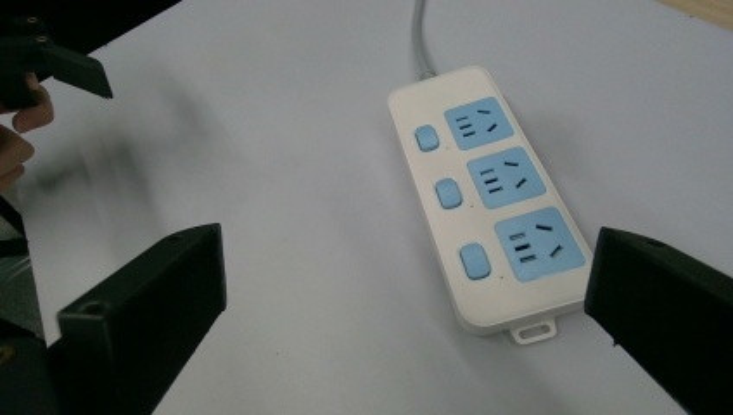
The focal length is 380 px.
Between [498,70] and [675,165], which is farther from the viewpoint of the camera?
[498,70]

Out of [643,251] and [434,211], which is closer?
[643,251]

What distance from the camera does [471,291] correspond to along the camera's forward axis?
0.18 m

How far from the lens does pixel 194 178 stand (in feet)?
0.98

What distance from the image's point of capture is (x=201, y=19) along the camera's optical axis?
40.8 cm

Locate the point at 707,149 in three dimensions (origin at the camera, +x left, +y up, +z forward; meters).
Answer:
(-0.202, 0.034, 0.221)

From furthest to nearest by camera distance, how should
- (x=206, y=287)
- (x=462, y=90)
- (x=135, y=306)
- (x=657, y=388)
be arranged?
(x=462, y=90) > (x=657, y=388) > (x=206, y=287) > (x=135, y=306)

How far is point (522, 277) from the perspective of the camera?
183mm

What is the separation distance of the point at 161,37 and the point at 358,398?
0.42 metres

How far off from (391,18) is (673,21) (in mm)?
214

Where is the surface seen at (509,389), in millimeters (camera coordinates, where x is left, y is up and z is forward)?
(-72, -91, 187)

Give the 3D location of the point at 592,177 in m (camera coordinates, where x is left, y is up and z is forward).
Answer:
(-0.139, 0.018, 0.230)

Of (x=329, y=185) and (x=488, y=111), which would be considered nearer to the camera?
(x=488, y=111)

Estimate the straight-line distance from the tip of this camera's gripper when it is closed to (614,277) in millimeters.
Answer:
56

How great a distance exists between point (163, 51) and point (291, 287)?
1.035 feet

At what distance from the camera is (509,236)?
0.19 meters

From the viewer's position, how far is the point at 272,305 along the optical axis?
0.24m

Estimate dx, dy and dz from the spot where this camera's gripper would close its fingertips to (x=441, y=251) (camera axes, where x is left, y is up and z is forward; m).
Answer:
(-0.031, -0.017, 0.086)

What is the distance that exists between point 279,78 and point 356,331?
23.2 cm

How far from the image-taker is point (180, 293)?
0.07 m

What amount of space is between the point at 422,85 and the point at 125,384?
239 mm

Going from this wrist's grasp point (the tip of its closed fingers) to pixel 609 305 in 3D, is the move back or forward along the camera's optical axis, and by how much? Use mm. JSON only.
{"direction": "back", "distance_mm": 29}

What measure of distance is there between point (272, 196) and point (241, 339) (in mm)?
101

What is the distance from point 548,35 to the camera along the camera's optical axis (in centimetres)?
29.0

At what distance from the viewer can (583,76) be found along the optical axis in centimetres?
26.5

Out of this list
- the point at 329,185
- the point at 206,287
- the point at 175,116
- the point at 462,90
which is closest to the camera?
the point at 206,287

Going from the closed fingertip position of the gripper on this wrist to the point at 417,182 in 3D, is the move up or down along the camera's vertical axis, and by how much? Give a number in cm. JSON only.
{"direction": "up", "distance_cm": 2.1}
